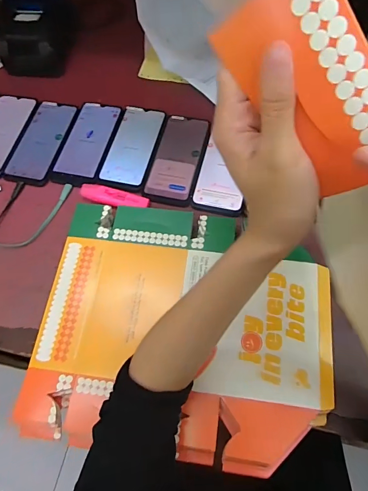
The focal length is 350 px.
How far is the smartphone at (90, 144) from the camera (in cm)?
57.6
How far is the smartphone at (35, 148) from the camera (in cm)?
58.1
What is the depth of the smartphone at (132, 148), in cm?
56.4
